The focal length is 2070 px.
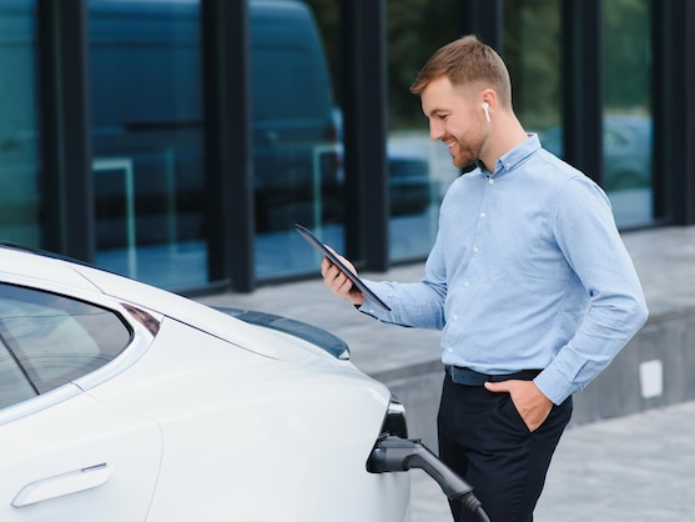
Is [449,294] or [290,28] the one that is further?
[290,28]

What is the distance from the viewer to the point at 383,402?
5035 mm

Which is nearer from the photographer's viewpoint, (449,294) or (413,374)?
(449,294)

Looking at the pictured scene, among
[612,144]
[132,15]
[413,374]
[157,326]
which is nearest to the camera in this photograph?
[157,326]

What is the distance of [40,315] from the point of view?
431 cm

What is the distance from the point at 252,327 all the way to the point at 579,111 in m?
13.9

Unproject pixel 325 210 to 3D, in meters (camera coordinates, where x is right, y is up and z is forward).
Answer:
(-0.17, 0.38, 15.61)

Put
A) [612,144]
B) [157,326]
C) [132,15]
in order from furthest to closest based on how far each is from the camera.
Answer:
[612,144]
[132,15]
[157,326]

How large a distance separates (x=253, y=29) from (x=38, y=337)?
10.5 metres

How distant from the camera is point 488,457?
5.07m

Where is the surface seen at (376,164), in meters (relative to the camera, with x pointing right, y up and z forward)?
(0.22, 0.73, 15.59)

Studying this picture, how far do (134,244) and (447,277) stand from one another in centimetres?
861

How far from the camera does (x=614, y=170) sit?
1945 cm

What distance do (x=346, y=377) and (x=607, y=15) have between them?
14.6 meters

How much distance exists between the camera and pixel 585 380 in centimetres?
489

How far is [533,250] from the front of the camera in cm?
499

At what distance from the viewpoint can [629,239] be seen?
18.6 m

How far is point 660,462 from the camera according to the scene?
1026 cm

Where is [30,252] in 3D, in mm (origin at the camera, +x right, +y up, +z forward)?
(-699, 18, 4556)

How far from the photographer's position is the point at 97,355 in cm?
438

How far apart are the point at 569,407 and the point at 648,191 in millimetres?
14952

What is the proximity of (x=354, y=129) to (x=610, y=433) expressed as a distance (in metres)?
5.08

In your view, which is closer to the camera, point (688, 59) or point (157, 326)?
point (157, 326)
